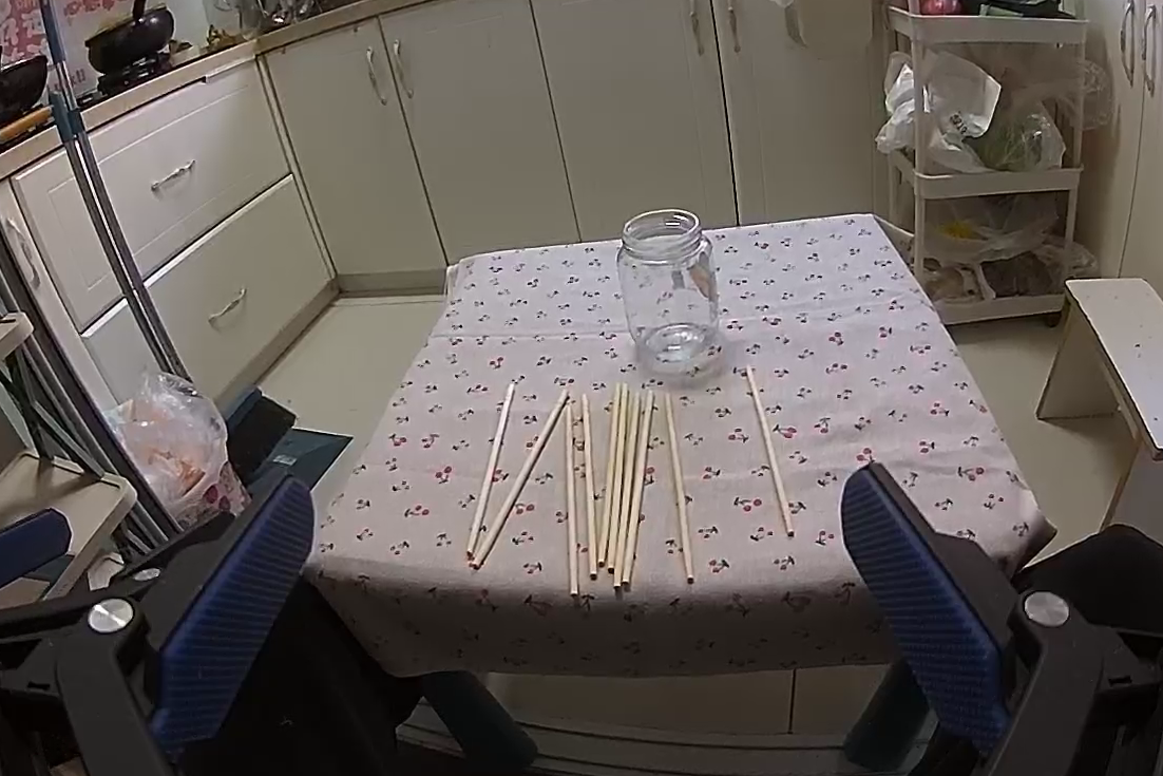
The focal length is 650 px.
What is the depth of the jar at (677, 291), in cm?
55.9
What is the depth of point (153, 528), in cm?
60.8
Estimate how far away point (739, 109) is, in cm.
128.2
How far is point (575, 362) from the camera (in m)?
0.604
